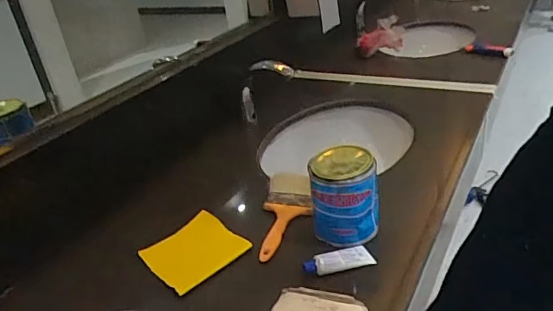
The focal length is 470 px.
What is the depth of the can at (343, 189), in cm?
75.8
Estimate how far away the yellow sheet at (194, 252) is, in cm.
77.7
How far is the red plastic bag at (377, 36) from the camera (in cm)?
152.4
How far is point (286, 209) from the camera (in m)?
0.829
